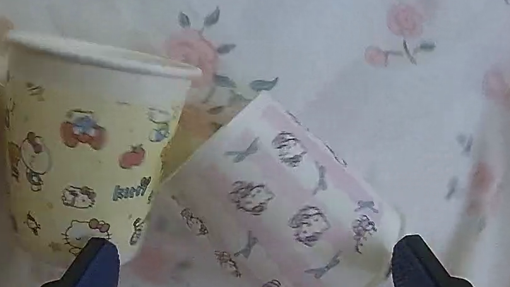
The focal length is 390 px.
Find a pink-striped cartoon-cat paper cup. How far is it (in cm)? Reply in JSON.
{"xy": [302, 234], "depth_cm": 11.6}
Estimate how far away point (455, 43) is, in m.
0.19
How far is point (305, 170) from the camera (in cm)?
12.2
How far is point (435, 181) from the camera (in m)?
0.19
